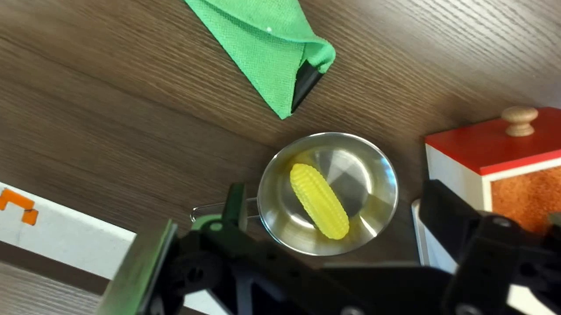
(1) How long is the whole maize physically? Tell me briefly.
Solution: Somewhere around 3.9 in.
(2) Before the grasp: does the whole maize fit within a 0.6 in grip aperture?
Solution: Nope.
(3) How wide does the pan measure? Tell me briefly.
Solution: Something like 5.5 in.
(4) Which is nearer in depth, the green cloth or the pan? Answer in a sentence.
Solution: Pretty sure it's the green cloth.
